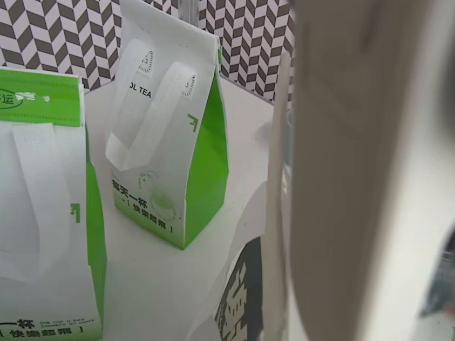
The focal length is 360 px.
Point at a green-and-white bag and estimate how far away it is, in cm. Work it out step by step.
Location: (165, 138)
Endpoints: (160, 235), (179, 20)
Size in the image = √((179 − 160)² + (235 − 20)²) = 216 px
Physical size ≈ 24.9 cm
Distance from the camera = focal length × physical size ÷ size in the image = 360 × 24.9 ÷ 216 = 41.5 cm
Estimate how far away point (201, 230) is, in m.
0.501
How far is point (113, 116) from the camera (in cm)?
38.7
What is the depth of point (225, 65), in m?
0.823
